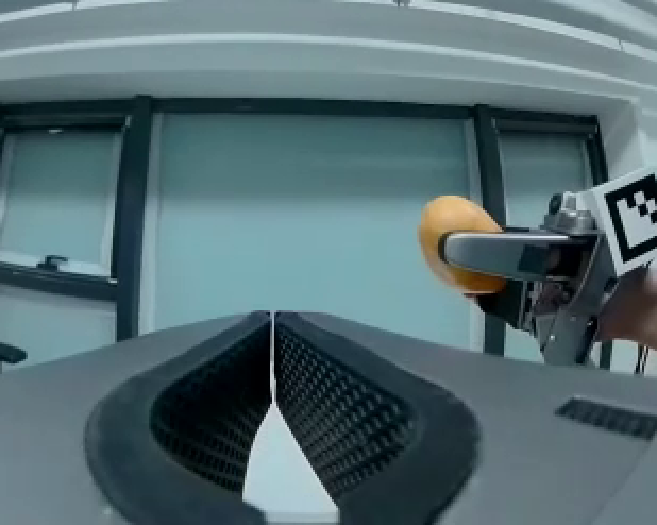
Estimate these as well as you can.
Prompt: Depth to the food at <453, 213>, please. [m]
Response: Close to 0.252m.

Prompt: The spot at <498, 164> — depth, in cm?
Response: Depth: 155.3cm.

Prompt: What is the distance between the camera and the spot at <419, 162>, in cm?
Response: Depth: 155.4cm.

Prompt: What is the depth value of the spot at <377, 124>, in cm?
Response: It's about 149.8cm away.

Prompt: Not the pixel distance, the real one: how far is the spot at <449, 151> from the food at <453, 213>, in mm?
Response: Around 1517mm, point to point.

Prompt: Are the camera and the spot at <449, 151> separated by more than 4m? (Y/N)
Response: N.

